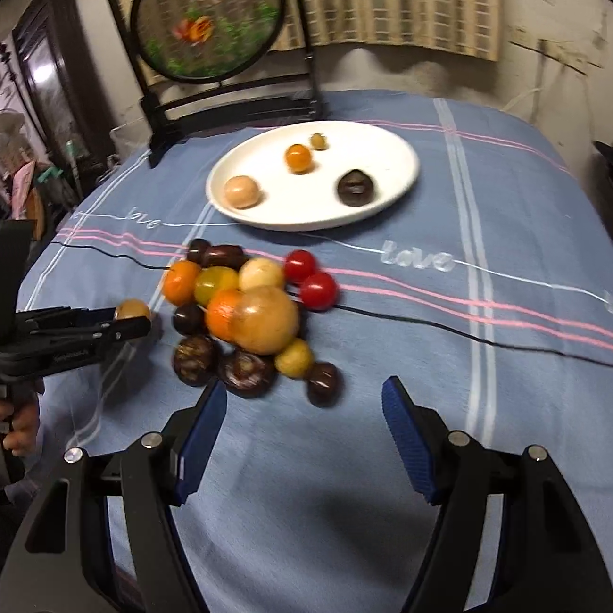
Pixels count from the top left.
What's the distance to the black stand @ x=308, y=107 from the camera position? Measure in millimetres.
415
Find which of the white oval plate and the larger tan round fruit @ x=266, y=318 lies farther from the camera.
white oval plate
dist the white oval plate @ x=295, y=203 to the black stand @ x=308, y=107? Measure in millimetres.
251
